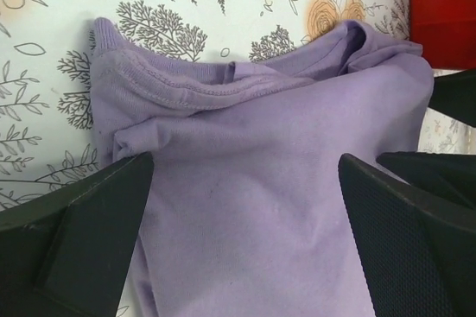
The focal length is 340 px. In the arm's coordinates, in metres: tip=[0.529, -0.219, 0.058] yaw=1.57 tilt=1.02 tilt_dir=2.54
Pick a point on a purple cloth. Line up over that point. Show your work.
Purple cloth: pixel (245, 241)
Spot straight below the gripper: (209, 151)
Offset right in the picture: about 0.025 m
Offset up in the picture: about -0.055 m
Picture right, in the arm's axes = (cos(yaw), sin(yaw)) = (cos(1.57), sin(1.57)) = (0.001, 1.000)
Picture up, in the arm's axes = (-sin(yaw), cos(yaw)) = (-1.000, 0.001)
Move = offset right * picture right + offset up * picture up = 0.025 * (0.001, 1.000) + (-0.055) * (-1.000, 0.001) = (0.055, 0.025) m
New position = tip + move = (0.529, -0.219) + (0.055, 0.025) = (0.584, -0.194) m
Distance to move = sqrt(0.055^2 + 0.025^2) = 0.060 m
Lined up before the move (within 0.02 m)? 0.060 >= 0.02, so no
